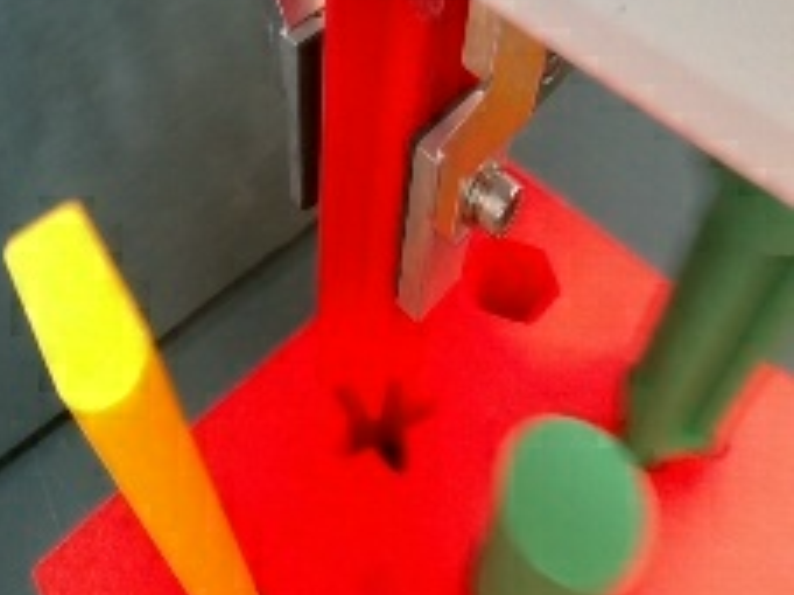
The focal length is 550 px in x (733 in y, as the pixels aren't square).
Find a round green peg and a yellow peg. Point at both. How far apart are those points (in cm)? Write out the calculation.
Round green peg: pixel (571, 526), depth ~ 12.0 cm
Yellow peg: pixel (96, 344), depth ~ 8.8 cm
Gap across the image ~ 9.5 cm
Depth gap = 12.0 - 8.8 = 3.2 cm
Total distance = sqrt(gap across the image**2 + depth gap**2) = sqrt(9.5**2 + 3.2**2) = 10.0 cm
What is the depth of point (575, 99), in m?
0.355
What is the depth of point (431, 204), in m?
0.128
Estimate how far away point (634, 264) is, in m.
0.218
